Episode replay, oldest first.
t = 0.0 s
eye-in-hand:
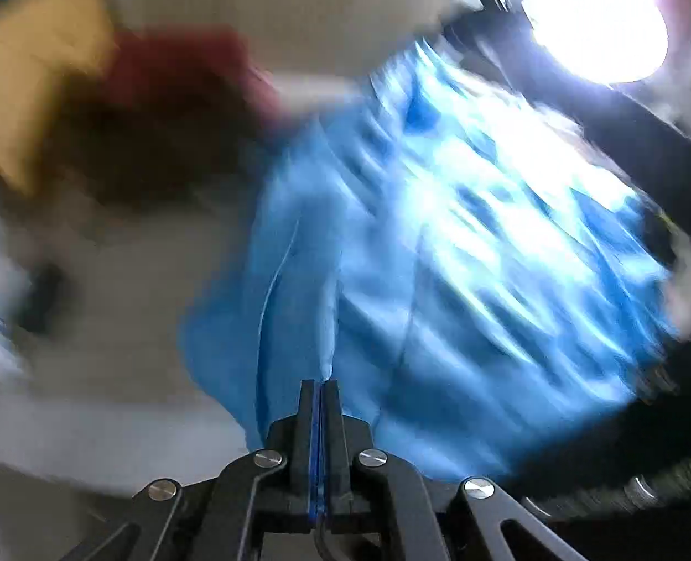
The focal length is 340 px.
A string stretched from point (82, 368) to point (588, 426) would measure 545 mm.
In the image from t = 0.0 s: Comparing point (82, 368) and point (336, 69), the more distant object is point (336, 69).
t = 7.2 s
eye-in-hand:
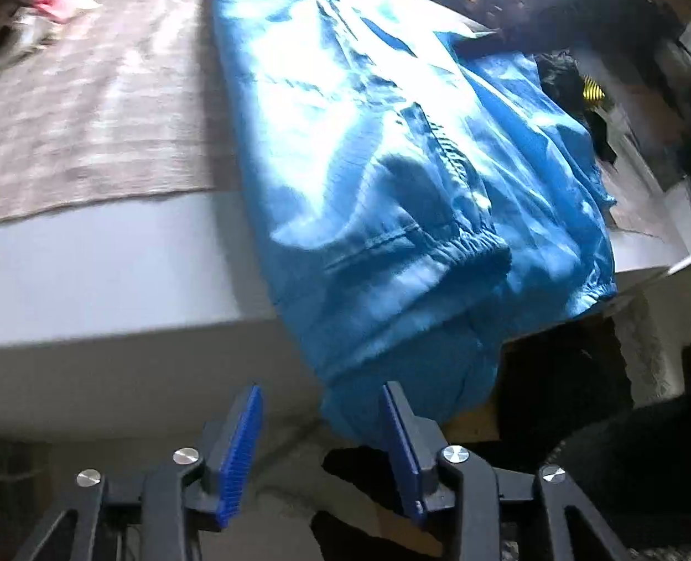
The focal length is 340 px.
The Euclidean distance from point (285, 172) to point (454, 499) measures 155 mm.
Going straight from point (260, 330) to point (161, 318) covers 54 mm.
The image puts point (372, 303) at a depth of 149 mm.
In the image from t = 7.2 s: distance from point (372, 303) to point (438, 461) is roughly 85 mm
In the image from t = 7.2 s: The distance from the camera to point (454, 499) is 61 mm.
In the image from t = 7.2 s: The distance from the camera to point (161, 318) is 147 mm.
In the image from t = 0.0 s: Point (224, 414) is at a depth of 266 mm.
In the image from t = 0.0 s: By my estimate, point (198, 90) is 309 mm from the camera.
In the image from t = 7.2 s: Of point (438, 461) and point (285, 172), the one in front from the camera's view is point (438, 461).
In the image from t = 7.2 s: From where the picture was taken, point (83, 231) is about 147 mm away.
